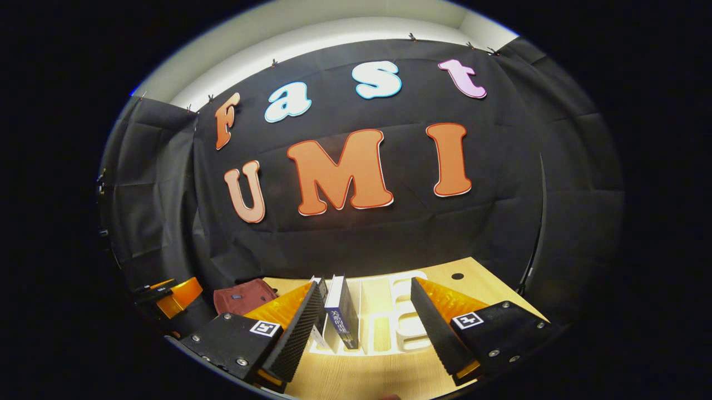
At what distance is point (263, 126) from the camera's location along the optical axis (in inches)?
22.62

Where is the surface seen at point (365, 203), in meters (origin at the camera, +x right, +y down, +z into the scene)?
(0.032, -0.007, 0.617)

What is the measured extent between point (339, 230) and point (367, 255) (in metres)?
0.17

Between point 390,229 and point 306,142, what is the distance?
47.5 cm

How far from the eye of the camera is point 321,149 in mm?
583

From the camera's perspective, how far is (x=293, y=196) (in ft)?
2.09

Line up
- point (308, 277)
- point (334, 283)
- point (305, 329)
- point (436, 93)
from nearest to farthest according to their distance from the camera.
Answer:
1. point (305, 329)
2. point (334, 283)
3. point (436, 93)
4. point (308, 277)

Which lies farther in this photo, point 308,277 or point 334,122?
point 308,277

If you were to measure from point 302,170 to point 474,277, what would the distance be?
32.37 inches

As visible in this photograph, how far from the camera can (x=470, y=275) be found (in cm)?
57.3

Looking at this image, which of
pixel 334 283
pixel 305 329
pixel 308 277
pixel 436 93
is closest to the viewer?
pixel 305 329

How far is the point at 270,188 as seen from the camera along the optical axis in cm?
62.9

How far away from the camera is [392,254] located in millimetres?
688

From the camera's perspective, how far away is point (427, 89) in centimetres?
51.0

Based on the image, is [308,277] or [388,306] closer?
[388,306]

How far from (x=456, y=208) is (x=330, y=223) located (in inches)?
19.20

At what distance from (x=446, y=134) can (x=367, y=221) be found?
467 mm

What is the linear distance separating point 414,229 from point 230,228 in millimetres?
820

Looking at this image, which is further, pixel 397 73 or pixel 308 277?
pixel 308 277

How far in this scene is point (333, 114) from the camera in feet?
1.85

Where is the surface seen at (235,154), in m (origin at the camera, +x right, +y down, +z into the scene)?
(-0.504, -0.237, 0.589)

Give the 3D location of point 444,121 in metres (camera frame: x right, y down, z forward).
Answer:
(0.318, -0.341, 0.525)

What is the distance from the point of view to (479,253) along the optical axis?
66.2cm
